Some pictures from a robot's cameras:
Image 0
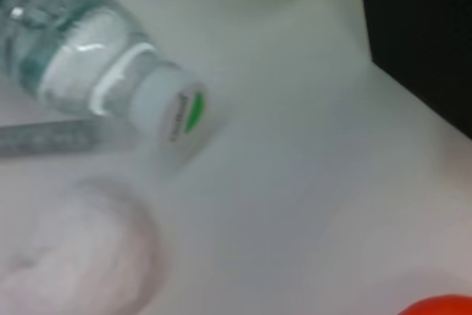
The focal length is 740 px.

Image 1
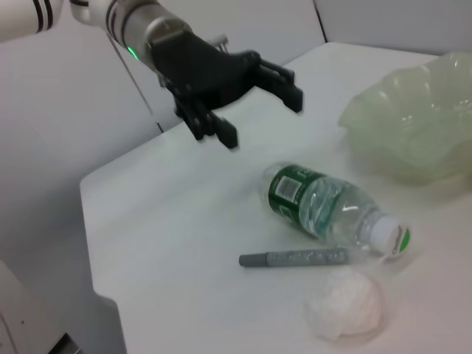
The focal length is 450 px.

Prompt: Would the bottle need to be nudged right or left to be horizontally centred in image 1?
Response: Left

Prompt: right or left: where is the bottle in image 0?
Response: Left

